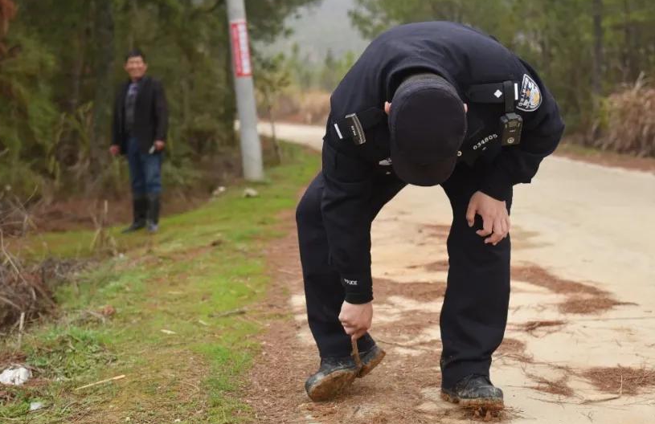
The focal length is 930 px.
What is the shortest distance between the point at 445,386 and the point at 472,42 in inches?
53.5

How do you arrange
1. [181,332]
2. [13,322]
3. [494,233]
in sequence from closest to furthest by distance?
[494,233] < [181,332] < [13,322]

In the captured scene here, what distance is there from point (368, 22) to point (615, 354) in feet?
92.2

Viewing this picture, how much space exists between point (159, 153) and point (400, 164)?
694cm

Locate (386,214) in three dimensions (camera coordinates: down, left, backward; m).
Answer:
(0.02, -0.61, -9.65)

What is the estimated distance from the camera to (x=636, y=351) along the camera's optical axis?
4183 mm

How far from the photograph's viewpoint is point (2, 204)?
7.73 metres

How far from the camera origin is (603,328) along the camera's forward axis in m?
4.61

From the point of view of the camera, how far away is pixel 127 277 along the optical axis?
22.1ft

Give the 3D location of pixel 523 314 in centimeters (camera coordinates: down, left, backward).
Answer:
(55, -106, -502)

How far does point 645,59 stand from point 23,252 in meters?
14.7

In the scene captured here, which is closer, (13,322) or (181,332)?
(181,332)

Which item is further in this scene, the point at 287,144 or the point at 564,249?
the point at 287,144

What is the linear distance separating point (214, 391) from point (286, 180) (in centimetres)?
1001

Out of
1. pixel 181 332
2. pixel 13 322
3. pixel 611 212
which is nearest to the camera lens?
pixel 181 332

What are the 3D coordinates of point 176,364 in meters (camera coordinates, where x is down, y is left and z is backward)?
(0.72, 0.71, -4.42)

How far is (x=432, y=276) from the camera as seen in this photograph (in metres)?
6.19

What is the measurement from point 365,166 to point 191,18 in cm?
1322

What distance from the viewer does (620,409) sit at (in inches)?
137

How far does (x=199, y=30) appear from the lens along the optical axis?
53.3 feet

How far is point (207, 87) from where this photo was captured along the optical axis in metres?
16.5

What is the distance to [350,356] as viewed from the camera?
383 cm

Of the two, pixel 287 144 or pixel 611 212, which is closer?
pixel 611 212
